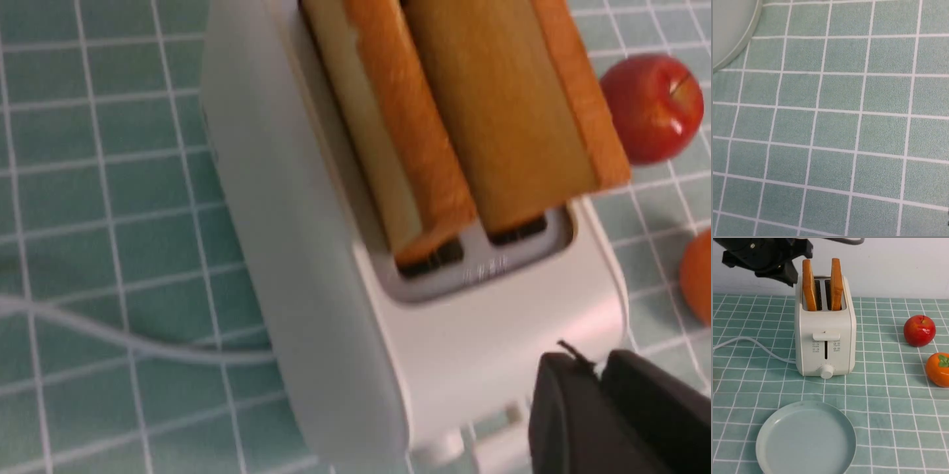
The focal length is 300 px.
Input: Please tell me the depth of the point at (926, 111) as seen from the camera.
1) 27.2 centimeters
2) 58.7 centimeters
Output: 1) 27.2 centimeters
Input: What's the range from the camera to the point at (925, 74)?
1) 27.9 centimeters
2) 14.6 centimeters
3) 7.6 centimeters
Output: 1) 27.9 centimeters
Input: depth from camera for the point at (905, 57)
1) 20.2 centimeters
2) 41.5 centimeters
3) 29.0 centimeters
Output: 3) 29.0 centimeters
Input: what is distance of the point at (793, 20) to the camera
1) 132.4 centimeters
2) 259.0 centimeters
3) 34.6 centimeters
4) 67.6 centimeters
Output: 3) 34.6 centimeters
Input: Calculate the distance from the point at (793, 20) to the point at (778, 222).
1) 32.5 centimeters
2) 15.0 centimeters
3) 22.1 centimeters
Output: 3) 22.1 centimeters
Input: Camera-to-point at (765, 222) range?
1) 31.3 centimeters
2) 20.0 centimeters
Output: 1) 31.3 centimeters
